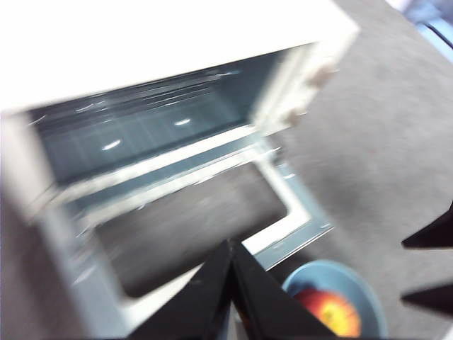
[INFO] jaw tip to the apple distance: 24.7 cm
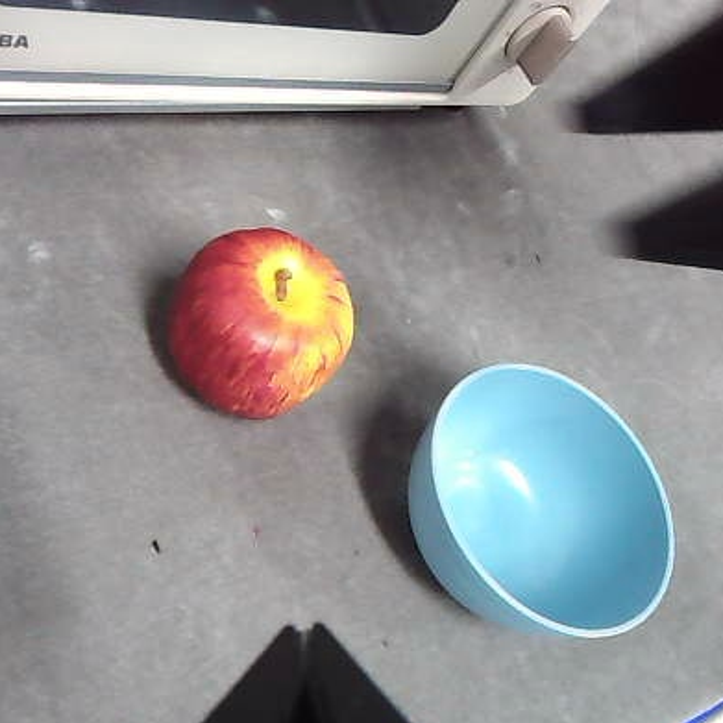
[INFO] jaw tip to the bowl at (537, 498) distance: 30.7 cm
